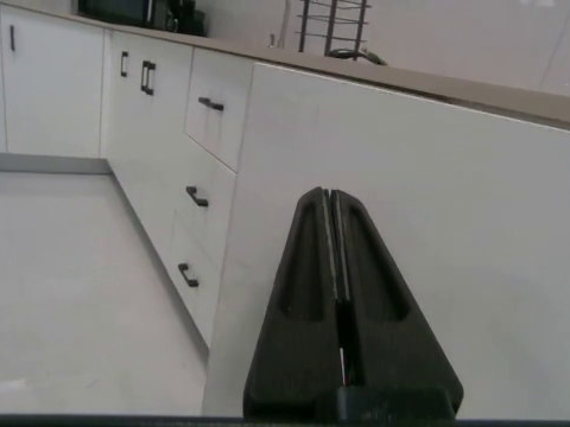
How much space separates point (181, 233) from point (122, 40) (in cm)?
101.8

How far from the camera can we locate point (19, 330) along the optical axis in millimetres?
1045

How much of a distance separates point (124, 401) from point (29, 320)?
1.300 feet

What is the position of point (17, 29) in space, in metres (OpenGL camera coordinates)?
(-1.129, 0.780, -1.673)

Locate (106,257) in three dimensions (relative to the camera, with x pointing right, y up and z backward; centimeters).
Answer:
(-66.0, -16.5, -146.0)

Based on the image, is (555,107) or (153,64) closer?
(555,107)

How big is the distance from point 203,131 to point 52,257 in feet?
2.771

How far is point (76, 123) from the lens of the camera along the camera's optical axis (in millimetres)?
1903

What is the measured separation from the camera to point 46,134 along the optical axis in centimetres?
186.7

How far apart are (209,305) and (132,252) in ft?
2.531

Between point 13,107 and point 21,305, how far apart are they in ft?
3.530

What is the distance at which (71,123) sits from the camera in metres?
1.893

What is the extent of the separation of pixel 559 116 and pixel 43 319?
4.136 feet

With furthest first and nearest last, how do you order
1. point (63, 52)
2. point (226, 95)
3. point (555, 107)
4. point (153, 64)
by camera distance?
point (63, 52)
point (153, 64)
point (226, 95)
point (555, 107)

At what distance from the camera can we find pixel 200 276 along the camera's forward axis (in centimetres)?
95.9

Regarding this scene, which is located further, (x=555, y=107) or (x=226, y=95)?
(x=226, y=95)

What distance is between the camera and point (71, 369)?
0.965m

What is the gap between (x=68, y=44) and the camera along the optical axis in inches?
69.38

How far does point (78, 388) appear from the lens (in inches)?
36.19

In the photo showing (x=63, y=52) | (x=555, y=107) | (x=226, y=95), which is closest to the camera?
(x=555, y=107)

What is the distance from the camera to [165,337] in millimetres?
1141

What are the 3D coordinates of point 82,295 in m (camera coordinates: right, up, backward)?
(-0.631, -0.258, -1.234)

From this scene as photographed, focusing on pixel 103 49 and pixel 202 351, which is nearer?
pixel 202 351
